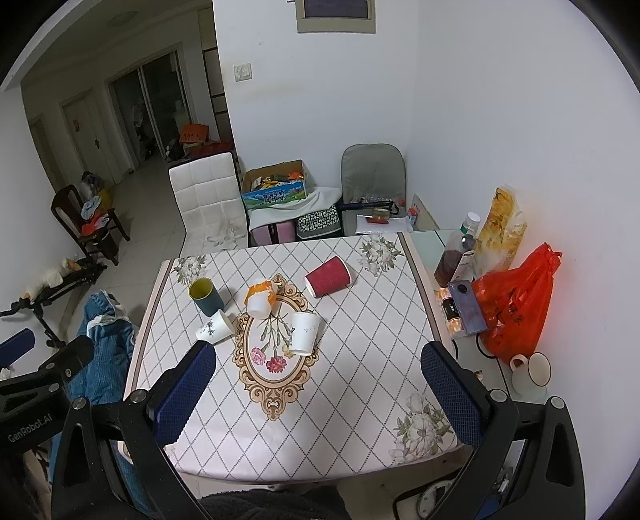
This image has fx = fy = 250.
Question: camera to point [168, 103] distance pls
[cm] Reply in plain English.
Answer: The distance from the camera to point [168, 103] is 274.9 cm.

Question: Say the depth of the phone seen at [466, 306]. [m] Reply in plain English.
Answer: From where the picture was taken, the phone seen at [466, 306] is about 0.539 m away.

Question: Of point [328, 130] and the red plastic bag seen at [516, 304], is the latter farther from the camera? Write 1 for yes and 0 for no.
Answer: 0

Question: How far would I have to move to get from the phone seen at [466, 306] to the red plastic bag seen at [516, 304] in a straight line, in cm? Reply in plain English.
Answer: The straight-line distance between the phone seen at [466, 306] and the red plastic bag seen at [516, 304] is 13.7 cm.

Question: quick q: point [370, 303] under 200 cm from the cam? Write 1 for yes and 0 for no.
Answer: 1

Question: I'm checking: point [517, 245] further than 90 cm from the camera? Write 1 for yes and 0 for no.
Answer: 0

